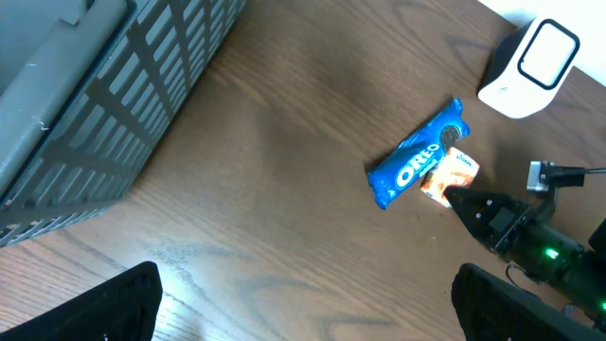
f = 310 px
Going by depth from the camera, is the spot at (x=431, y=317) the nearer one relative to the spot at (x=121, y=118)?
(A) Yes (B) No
B
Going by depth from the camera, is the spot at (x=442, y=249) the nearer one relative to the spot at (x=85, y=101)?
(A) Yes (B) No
B
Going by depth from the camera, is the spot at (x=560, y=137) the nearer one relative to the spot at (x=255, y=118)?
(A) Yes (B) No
B
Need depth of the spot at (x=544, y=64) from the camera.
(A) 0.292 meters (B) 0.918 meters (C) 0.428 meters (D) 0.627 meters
C
